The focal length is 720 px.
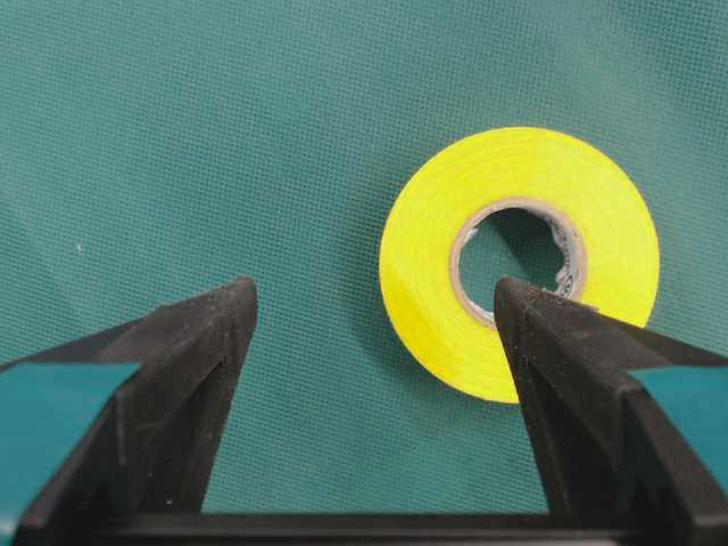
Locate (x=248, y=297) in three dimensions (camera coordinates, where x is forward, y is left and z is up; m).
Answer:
(0.150, 0.022, -0.006)

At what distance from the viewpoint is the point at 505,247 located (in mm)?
211

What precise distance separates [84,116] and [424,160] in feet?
0.338

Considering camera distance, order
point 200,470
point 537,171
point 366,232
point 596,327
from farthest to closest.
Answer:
point 366,232 → point 537,171 → point 200,470 → point 596,327

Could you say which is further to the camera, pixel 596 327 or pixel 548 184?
pixel 548 184

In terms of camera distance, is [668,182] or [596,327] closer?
[596,327]

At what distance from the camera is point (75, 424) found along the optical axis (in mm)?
77

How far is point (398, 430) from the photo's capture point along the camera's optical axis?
217mm

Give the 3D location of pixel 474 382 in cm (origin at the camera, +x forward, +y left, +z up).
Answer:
(19.5, -3.3, -3.1)

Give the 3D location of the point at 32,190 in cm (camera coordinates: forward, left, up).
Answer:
(22.0, 9.8, 2.3)

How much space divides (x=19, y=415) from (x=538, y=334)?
8.0 cm

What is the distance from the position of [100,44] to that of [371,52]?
3.20 inches

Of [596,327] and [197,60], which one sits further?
[197,60]

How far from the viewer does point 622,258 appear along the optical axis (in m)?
0.191

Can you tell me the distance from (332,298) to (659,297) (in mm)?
95

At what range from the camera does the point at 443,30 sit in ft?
0.690

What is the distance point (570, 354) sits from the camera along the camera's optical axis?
104 millimetres

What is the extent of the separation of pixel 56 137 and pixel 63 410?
0.160 meters

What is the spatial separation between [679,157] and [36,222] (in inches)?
7.54

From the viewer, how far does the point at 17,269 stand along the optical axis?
0.222m

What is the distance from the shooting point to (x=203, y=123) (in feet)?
0.709

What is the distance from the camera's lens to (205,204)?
0.713 feet

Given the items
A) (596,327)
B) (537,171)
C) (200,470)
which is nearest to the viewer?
(596,327)
